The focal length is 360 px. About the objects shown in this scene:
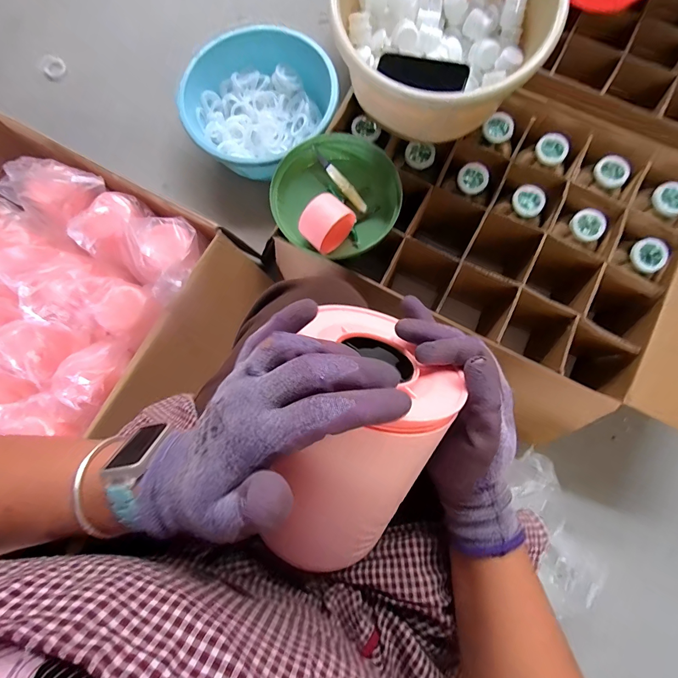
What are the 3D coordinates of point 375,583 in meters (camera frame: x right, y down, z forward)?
(0.031, 0.206, 0.298)

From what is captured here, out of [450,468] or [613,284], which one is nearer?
[450,468]

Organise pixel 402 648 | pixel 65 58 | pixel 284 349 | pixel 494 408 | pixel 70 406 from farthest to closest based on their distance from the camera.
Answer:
1. pixel 65 58
2. pixel 70 406
3. pixel 402 648
4. pixel 494 408
5. pixel 284 349

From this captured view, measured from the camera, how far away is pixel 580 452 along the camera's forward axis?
0.768 meters

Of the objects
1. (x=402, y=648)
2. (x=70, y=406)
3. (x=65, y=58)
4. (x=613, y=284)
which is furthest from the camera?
(x=65, y=58)

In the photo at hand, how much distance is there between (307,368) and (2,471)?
23.8 centimetres

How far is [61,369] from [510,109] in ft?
3.036

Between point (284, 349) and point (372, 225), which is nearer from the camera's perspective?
point (284, 349)

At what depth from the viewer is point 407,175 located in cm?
73.6

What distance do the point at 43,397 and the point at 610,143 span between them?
1.084 meters

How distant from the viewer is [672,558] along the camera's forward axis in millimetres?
684

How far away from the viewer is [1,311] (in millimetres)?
621

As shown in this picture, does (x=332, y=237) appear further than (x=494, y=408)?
Yes

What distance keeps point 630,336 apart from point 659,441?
0.744ft

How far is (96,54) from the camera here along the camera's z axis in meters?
1.092

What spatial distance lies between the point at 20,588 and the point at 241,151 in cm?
89.8

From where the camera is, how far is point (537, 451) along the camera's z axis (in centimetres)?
70.2

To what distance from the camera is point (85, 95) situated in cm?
110.0

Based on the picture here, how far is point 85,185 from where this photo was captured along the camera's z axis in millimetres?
614

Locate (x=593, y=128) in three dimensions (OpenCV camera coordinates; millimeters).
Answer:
(471, -389, 663)

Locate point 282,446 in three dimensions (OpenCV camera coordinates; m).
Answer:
(-0.028, 0.053, 0.176)

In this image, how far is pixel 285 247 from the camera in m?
0.670

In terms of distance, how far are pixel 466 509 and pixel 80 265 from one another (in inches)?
26.54
